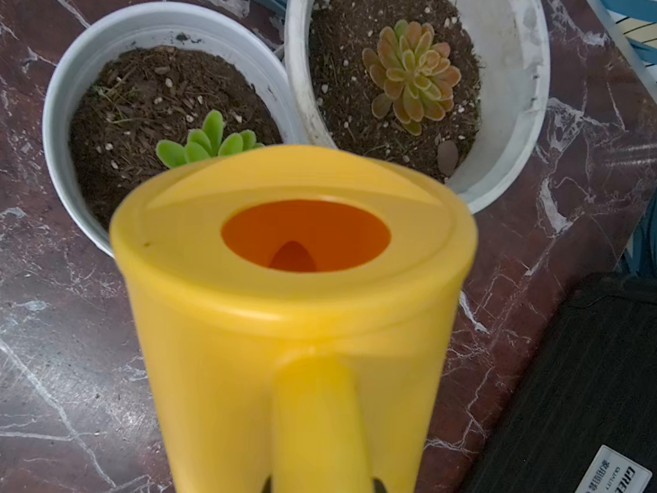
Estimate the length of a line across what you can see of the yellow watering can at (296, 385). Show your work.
Real span ≈ 7.3 cm
Opposite edges: (142, 348), (429, 418)
Span in pixels = √((429 - 142)² + (418 - 348)²) = 295 px
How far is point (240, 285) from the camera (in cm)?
7.4
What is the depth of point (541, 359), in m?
0.44
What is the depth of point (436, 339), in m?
0.09
